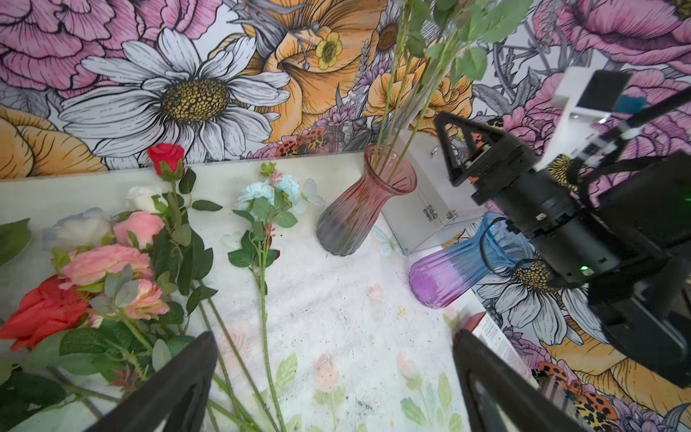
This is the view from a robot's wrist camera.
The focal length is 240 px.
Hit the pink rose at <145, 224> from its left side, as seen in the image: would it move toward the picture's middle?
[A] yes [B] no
[A] yes
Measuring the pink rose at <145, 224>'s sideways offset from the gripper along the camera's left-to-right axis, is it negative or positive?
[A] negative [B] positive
[A] negative
